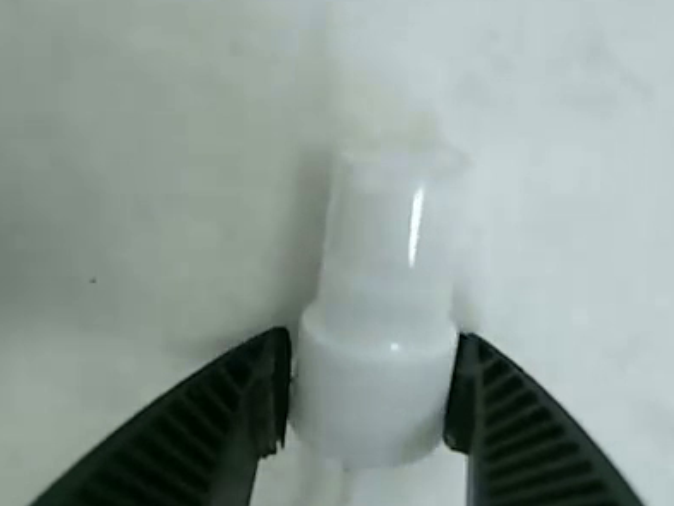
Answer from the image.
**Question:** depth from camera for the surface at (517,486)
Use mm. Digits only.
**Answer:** 97

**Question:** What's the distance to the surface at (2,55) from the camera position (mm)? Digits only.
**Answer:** 119

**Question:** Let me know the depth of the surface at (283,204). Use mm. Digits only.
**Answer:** 127

